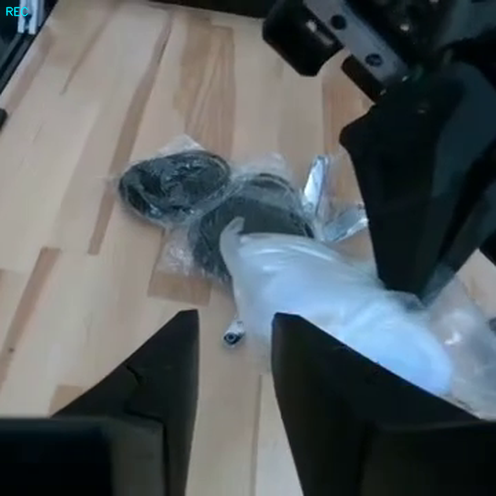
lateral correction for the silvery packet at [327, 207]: Right
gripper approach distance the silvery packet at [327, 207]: 27.9 cm
